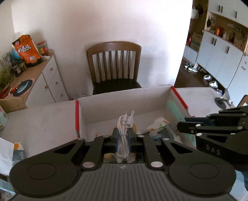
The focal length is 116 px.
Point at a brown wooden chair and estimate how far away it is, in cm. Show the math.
Pixel: (114, 66)
Edge pixels: (89, 70), (139, 62)
Span in pixels = sqrt((139 - 89)^2 + (70 - 62)^2) = 51 px
Physical span: about 43.6 cm
Depth = focal length * physical span / span in pixels = 116 * 43.6 / 51 = 99.2 cm
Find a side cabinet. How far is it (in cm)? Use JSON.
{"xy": [49, 78], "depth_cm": 70.6}
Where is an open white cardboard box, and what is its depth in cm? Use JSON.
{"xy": [117, 106], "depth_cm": 33.2}
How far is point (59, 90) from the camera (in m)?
0.881
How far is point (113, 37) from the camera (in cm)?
84.7
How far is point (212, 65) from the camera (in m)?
1.684
